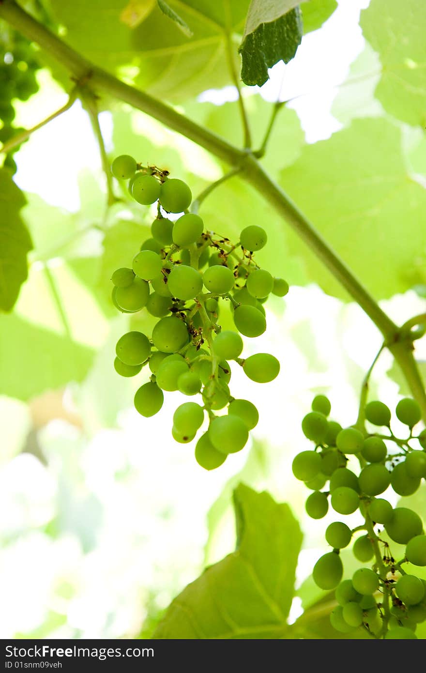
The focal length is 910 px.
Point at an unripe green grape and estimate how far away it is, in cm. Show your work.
Position in the image: (228, 433)
Endpoints: (210, 424), (246, 442)
Size in the image = √((246 - 210)² + (442 - 424)²) = 40 px
Actual size ≈ 1.3 cm
Depth = focal length · actual size / size in the image = 910 · 1.3 / 40 = 29.6 cm
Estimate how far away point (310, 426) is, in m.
0.367
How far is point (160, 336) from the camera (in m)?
0.319
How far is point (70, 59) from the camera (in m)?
0.415
